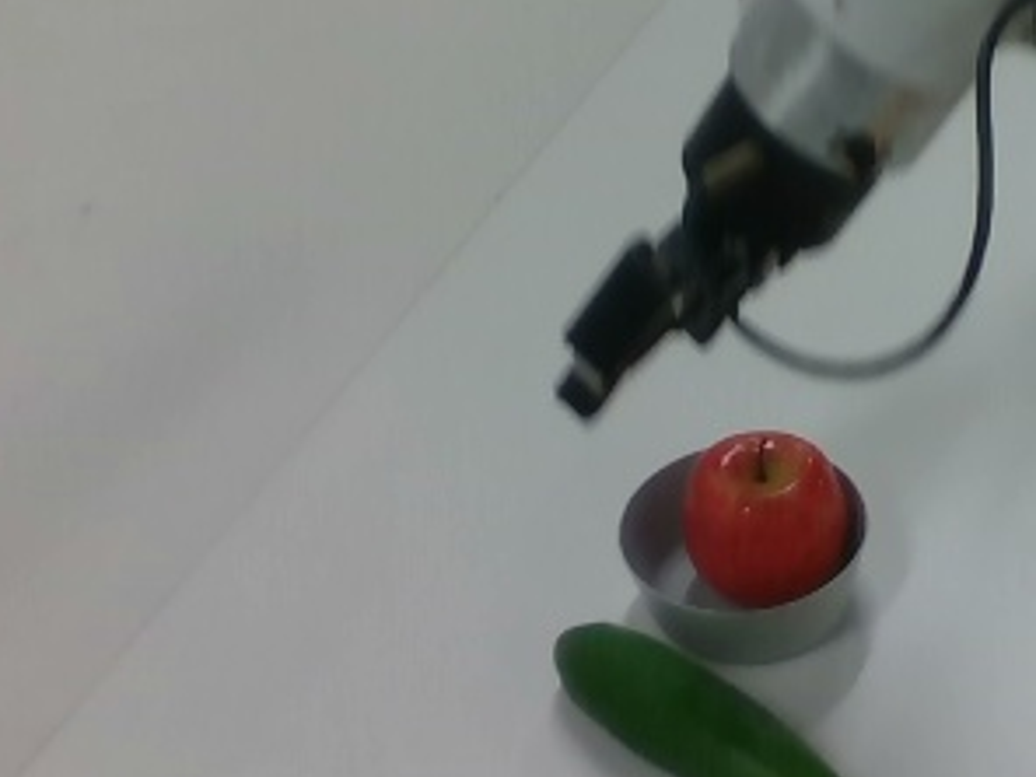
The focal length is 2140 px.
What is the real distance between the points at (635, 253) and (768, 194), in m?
0.056
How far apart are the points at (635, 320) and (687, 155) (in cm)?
6.9
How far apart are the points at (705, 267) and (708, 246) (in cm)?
1.0
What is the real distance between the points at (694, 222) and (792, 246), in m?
0.040
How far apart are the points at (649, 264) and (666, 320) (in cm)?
4.6
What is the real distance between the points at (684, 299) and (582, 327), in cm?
4.9
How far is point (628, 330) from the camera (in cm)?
83.0
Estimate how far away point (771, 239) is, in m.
0.833
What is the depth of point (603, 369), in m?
0.840
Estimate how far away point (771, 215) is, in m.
0.825
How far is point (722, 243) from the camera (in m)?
0.841
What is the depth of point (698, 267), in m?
0.842
